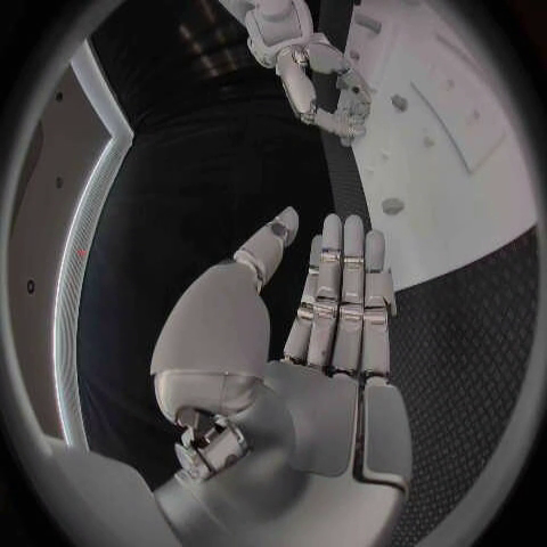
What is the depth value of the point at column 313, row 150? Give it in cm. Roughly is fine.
77 centimeters
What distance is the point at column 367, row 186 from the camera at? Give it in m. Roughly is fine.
0.22 meters
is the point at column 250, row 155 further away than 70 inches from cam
no
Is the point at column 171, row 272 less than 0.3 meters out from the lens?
no
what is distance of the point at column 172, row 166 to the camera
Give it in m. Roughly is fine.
0.75 meters
